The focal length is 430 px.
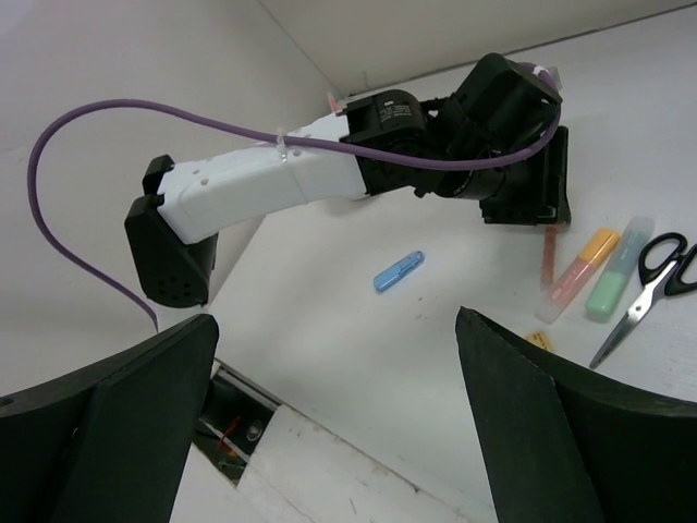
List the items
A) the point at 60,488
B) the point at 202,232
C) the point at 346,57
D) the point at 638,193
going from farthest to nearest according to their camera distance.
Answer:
the point at 346,57 > the point at 638,193 > the point at 202,232 > the point at 60,488

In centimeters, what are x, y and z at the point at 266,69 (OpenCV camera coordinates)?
(-19.9, -46.0, 100.9)

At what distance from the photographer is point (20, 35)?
27.62 inches

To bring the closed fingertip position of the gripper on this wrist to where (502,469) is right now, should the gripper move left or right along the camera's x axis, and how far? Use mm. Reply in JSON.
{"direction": "right", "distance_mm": 43}

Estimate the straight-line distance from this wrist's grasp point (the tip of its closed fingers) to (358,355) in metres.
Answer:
0.46

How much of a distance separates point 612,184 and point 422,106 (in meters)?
0.27

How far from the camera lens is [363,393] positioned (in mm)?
556

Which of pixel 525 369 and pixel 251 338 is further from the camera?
pixel 251 338

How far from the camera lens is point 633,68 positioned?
22.50 inches

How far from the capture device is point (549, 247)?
1.651 ft

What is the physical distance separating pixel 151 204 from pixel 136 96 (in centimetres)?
58.7

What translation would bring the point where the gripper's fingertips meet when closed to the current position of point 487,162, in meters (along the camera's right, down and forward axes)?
(0.117, -0.102, 0.201)

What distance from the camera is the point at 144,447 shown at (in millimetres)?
97

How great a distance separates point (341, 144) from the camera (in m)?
0.34

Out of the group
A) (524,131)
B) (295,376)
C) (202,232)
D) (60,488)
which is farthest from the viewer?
(295,376)

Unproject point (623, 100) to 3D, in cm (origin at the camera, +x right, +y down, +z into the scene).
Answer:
(35.4, -21.2, 55.1)

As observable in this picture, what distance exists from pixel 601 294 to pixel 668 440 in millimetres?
428

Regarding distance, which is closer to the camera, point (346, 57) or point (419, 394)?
point (419, 394)

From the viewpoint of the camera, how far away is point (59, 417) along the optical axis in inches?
2.74

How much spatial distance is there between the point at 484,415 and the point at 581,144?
54.8 cm

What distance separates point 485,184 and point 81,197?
0.73 m

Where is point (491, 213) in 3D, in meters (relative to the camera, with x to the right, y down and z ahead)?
(0.155, -0.057, 0.472)

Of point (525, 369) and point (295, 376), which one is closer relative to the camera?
point (525, 369)

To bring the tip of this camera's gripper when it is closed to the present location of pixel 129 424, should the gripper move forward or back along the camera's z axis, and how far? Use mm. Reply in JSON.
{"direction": "back", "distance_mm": 58}

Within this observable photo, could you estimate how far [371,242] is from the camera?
2.340 feet

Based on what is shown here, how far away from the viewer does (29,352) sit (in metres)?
0.75

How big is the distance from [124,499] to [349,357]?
0.53 metres
